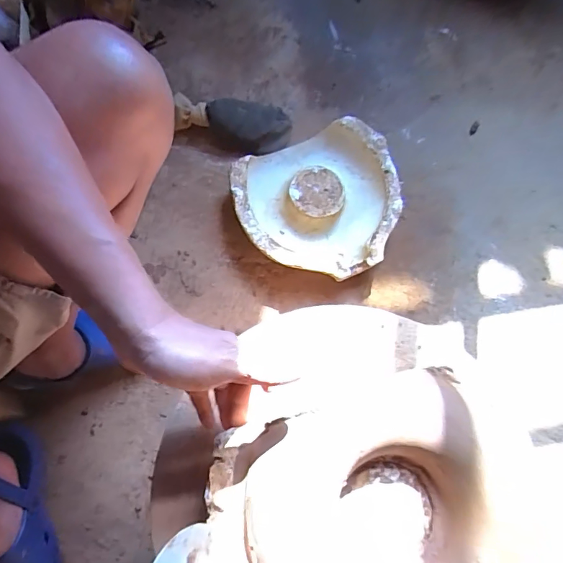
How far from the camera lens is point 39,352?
1.883ft

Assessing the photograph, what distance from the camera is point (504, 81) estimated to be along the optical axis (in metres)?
0.96

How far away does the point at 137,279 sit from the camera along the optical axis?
298 mm

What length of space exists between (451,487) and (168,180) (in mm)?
653

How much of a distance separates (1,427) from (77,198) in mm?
441

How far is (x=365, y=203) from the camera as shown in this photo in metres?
0.81

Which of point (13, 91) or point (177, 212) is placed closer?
point (13, 91)

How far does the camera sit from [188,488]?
409 mm

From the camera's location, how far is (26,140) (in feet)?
0.91

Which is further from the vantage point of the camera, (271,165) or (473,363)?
(271,165)

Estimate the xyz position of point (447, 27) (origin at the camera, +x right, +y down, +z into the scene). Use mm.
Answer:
(323, -504, 971)

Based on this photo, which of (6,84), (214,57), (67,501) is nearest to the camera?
(6,84)

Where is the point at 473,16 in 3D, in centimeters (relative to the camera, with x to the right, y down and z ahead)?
(37.5, -52.6, 98.1)

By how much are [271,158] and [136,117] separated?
19.70 inches

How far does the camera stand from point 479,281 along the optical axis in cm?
85.1

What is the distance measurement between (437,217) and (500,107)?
27.3 cm

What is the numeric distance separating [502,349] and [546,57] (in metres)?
0.61

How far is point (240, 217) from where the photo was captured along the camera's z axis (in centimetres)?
74.1

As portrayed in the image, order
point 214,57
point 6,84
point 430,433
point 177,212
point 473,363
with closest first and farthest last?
1. point 6,84
2. point 430,433
3. point 473,363
4. point 177,212
5. point 214,57

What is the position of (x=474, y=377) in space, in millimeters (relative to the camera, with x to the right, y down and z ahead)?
(210, 109, 504)

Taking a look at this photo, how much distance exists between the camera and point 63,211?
287mm

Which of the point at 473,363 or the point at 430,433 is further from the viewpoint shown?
the point at 473,363

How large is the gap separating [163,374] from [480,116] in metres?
0.89
